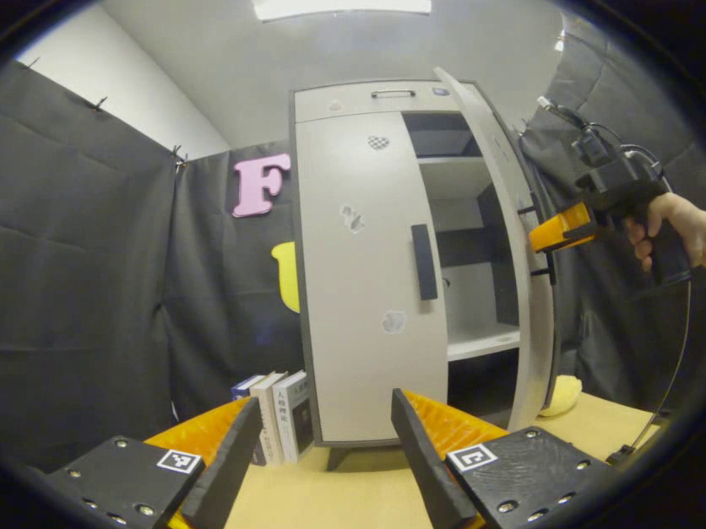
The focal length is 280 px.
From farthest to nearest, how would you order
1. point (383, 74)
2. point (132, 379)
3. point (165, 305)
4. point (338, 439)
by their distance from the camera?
1. point (383, 74)
2. point (165, 305)
3. point (132, 379)
4. point (338, 439)

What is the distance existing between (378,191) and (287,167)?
837 mm

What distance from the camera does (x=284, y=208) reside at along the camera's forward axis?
115.7 cm

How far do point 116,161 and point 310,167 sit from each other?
89.2 centimetres

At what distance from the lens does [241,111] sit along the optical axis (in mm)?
2154

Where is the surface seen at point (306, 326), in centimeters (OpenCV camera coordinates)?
(-8.8, 13.9, 50.8)

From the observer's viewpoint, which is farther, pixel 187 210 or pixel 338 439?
pixel 187 210

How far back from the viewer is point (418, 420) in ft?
0.35

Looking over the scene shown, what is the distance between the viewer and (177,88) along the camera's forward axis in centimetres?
149.5

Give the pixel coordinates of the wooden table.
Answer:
[324, 513]

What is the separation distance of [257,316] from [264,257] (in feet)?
0.94

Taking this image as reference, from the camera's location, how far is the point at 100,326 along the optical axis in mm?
590

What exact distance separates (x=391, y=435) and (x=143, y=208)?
1281mm

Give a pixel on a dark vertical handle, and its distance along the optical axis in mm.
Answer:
[424,261], 476 mm

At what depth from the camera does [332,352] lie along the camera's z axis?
1.627 feet

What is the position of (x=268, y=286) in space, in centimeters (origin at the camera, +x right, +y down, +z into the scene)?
(-34.7, 10.4, 107.5)

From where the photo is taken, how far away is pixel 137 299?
31.74 inches

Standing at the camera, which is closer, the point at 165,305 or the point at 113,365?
the point at 113,365

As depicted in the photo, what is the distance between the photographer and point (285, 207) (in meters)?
1.16
